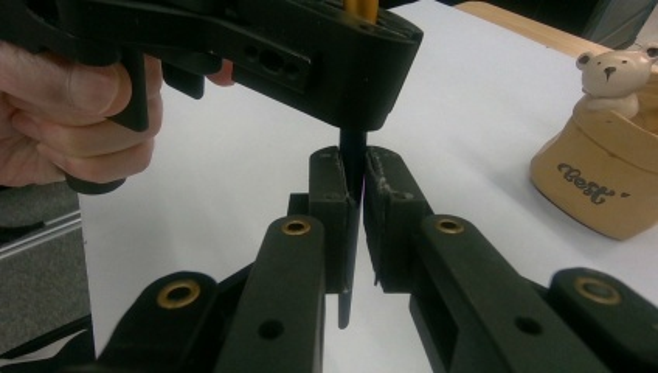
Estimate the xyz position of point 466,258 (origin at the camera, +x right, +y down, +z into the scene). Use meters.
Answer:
(0.025, 0.013, 0.062)

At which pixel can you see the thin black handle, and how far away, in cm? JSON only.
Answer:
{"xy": [353, 156], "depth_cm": 9.0}

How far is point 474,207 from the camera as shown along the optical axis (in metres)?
0.239

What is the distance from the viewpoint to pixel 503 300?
0.171ft

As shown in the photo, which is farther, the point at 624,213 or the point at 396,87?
the point at 624,213

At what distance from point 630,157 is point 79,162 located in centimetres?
26.1

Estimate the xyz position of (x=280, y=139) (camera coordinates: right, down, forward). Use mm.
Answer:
(-43, -42, 300)

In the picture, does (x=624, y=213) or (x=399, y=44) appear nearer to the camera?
(x=399, y=44)

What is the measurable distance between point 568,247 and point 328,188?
0.680 feet

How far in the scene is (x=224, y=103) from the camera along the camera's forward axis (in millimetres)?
344

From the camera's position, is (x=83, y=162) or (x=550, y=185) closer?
(x=83, y=162)

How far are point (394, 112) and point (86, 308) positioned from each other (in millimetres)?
1130

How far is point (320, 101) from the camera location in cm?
8.1

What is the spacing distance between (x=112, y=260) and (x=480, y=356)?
9.59 inches

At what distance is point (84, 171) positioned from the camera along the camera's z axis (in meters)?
0.129

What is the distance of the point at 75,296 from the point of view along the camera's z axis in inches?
40.72

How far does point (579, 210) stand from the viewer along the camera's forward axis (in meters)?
0.215

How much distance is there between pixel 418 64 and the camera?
37.8 cm
